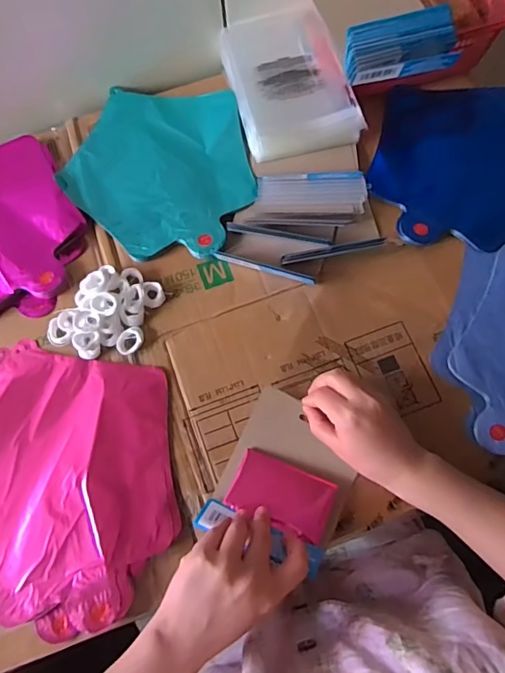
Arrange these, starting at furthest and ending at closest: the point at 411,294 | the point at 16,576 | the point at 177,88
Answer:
1. the point at 177,88
2. the point at 411,294
3. the point at 16,576

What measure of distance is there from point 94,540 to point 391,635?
0.261 m

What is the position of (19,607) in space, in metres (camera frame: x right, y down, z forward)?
(-0.203, 0.236, 0.420)

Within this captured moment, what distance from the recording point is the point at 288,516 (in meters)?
0.439

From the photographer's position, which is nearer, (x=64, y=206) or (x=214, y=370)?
(x=214, y=370)

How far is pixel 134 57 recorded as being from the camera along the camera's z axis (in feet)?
2.043

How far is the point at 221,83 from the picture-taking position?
659 millimetres

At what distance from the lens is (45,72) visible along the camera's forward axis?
23.39 inches

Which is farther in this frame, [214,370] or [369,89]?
[369,89]

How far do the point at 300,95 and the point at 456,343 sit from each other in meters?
0.347

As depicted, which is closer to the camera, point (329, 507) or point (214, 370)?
point (329, 507)

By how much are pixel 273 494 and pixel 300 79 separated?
19.03 inches

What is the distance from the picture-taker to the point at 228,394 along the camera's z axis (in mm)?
489

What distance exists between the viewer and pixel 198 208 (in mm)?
554

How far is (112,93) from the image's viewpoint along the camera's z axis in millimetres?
631

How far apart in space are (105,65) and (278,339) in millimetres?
425

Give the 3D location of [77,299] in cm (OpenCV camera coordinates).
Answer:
(-18.6, -3.9, 51.5)

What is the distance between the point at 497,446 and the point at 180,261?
0.375m

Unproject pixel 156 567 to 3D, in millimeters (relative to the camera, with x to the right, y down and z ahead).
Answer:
(-88, 212, 443)

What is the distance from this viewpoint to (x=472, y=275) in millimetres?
519

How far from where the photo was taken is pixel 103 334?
0.499 m

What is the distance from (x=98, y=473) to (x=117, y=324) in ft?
0.492

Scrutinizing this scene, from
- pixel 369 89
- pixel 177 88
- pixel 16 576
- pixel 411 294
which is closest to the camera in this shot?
pixel 16 576
